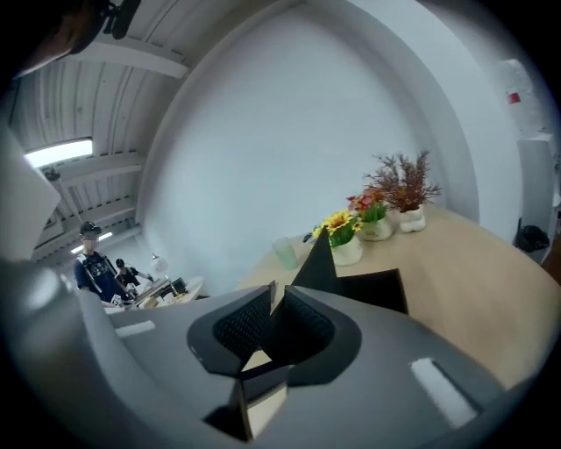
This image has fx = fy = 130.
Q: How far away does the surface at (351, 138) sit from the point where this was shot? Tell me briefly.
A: Around 63.3 centimeters.
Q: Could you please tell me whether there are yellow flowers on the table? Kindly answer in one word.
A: Yes
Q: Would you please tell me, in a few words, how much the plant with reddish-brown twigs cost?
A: Can't tell from the photo.
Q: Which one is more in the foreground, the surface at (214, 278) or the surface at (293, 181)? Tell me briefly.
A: That would be the surface at (293, 181).
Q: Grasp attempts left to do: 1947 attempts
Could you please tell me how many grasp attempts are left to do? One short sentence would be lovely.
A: There are 1947 grasp attempts left to do.
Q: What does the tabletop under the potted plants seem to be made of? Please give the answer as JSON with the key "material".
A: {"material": "wood or wood-look laminate"}
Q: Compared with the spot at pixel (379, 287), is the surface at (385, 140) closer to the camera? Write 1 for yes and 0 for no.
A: 0
